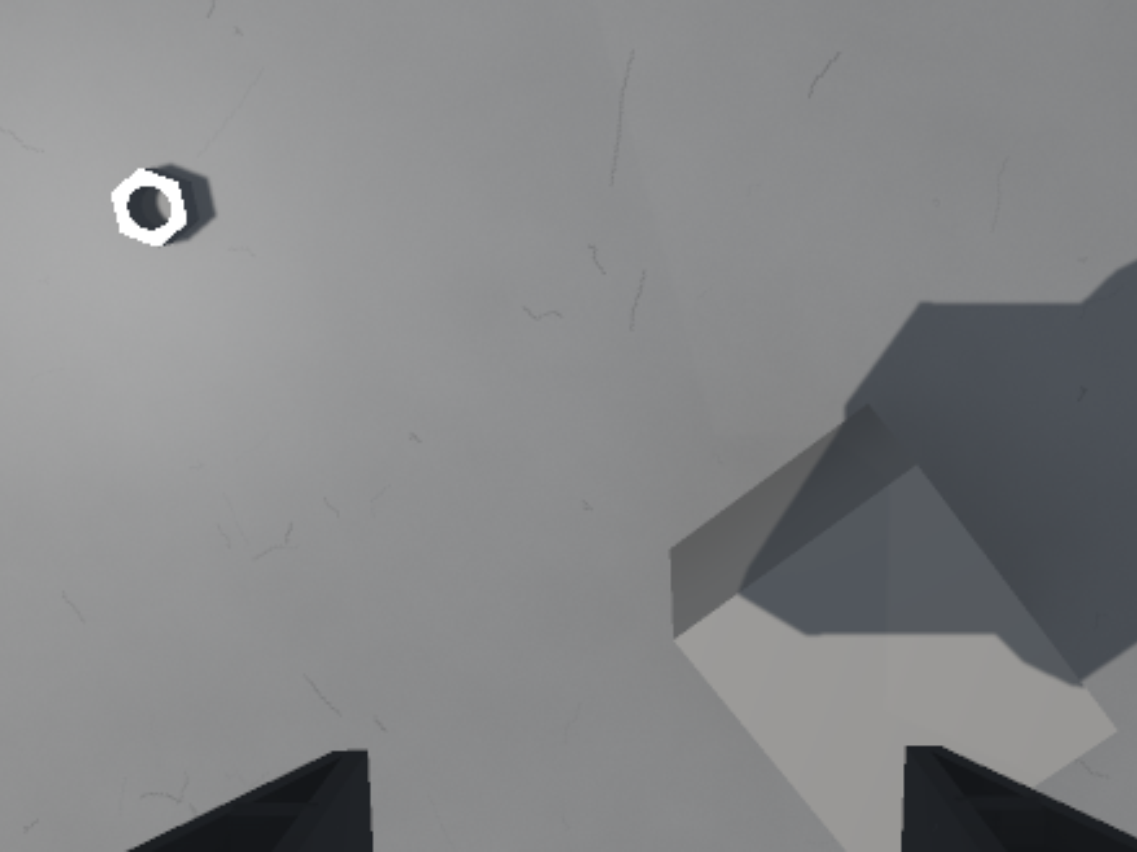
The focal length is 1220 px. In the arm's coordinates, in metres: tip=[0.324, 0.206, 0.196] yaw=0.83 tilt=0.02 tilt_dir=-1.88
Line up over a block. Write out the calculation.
Block: at (871, 635)
Spot straight below the gripper: (645, 487)
Offset right in the image ≈ 0.038 m
Offset up in the image ≈ -0.012 m
Image right, in the arm's axes = (cos(yaw), sin(yaw)) = (cos(0.83), sin(0.83)) = (0.675, 0.738)
Image up, in the arm's axes = (-sin(yaw), cos(yaw)) = (-0.738, 0.675)
Move = offset right × image right + offset up × image up = 0.038 × (0.675, 0.738) + (-0.012) × (-0.738, 0.675) = (0.035, 0.020) m
Target = tip + move = (0.324, 0.206) + (0.035, 0.020) = (0.359, 0.226) m
Distance to move = √(0.035² + 0.020²) = 0.040 m
Already lined up (within 0.02 m)? 0.040 ≥ 0.02, so no
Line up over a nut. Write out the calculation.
Nut: at (135, 216)
Spot straight below the gripper: (645, 487)
Offset right in the image ≈ -0.097 m
Offset up in the image ≈ 0.054 m
Image right, in the arm's axes = (cos(yaw), sin(yaw)) = (cos(0.83), sin(0.83)) = (0.675, 0.738)
Image up, in the arm's axes = (-sin(yaw), cos(yaw)) = (-0.738, 0.675)
Move = offset right × image right + offset up × image up = -0.097 × (0.675, 0.738) + 0.054 × (-0.738, 0.675) = (-0.105, -0.035) m
Target = tip + move = (0.324, 0.206) + (-0.105, -0.035) = (0.219, 0.171) m
Distance to move = √((-0.105)² + (-0.035)²) = 0.111 m
Already lined up (within 0.02 m)? 0.111 ≥ 0.02, so no
